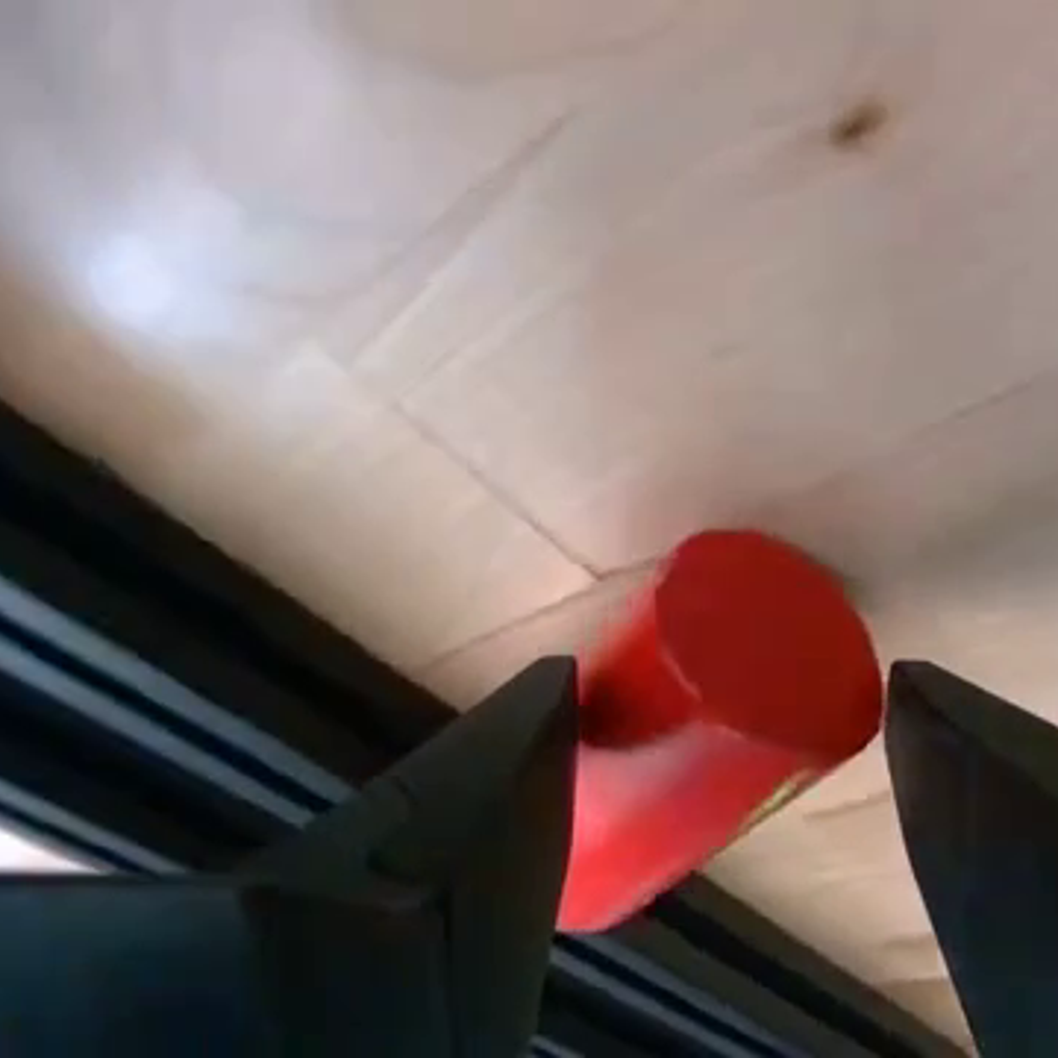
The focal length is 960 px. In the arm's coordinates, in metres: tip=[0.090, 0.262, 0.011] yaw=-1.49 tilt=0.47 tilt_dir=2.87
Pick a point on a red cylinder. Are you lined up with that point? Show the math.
Red cylinder: at (724, 683)
Going straight down, the gripper lands at: (704, 705)
Offset right in the image ≈ 0.003 m
Offset up in the image ≈ 0.009 m
Image right, in the arm's axes = (cos(yaw), sin(yaw)) = (cos(-1.49), sin(-1.49)) = (0.081, -0.997)
Image up, in the arm's axes = (-sin(yaw), cos(yaw)) = (0.997, 0.081)
Move = offset right × image right + offset up × image up = 0.003 × (0.081, -0.997) + 0.009 × (0.997, 0.081) = (0.009, -0.002) m
Target = tip + move = (0.090, 0.262) + (0.009, -0.002) = (0.099, 0.260) m
Length of the move = √(0.009² + (-0.002)²) = 0.009 m
Lined up (within 0.02 m)? 0.009 < 0.02, so yes
